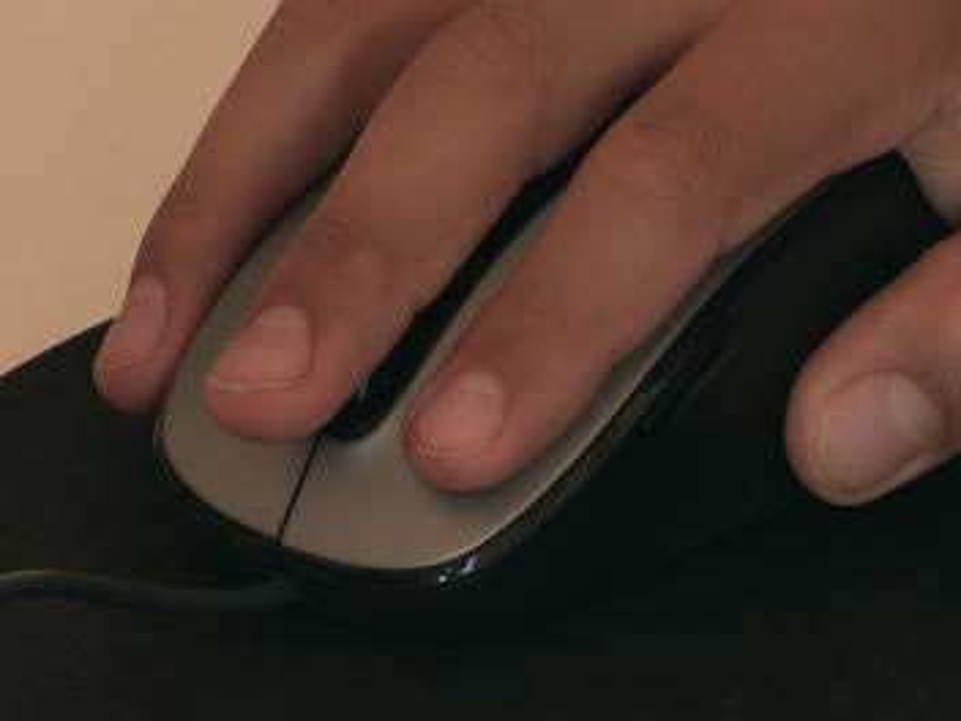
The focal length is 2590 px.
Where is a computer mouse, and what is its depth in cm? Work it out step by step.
Pixel: (593, 476)
Opposite edges: (211, 536), (943, 230)
Size in the image = sqrt((943 - 211)**2 + (536 - 230)**2) = 793 px
Actual size ~ 10.3 cm
Distance from the camera = focal length * actual size / size in the image = 2590 * 10.3 / 793 = 33.6 cm
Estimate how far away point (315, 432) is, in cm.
33.8
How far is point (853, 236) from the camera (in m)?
0.350
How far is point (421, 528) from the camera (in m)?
0.325
